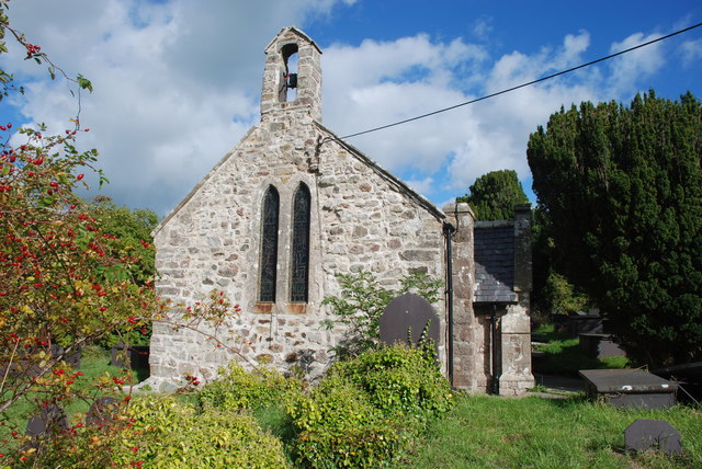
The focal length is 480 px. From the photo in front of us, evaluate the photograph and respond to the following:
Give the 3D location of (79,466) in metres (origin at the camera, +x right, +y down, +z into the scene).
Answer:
(-1.96, 1.68, 3.50)

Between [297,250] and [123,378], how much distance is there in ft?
24.9

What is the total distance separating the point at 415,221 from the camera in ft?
33.3

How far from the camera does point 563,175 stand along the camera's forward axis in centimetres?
1250

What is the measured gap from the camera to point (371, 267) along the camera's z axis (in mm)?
10250

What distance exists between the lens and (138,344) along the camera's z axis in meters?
17.2

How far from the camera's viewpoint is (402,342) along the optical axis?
26.8 ft

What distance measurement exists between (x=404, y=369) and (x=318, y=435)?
177 cm

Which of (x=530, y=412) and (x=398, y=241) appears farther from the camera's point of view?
(x=398, y=241)

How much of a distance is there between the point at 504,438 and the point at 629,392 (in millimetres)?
2382

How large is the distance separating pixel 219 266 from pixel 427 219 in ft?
16.3

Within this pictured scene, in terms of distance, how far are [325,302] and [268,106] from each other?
5.14 metres

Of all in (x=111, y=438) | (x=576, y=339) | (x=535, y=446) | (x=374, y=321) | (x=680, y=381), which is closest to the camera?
(x=111, y=438)

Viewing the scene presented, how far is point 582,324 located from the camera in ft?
68.5

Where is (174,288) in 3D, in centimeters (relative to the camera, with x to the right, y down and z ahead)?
(-423, 130, 1160)

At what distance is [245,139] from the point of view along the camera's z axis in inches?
463

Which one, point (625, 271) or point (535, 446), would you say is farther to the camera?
point (625, 271)

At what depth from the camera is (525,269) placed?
1156 cm

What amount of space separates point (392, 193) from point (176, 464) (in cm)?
721

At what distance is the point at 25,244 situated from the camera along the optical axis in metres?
3.03

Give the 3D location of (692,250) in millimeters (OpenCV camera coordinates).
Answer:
(7262, 338, 10266)

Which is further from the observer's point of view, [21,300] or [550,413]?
[550,413]

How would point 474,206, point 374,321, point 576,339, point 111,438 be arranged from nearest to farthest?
1. point 111,438
2. point 374,321
3. point 576,339
4. point 474,206
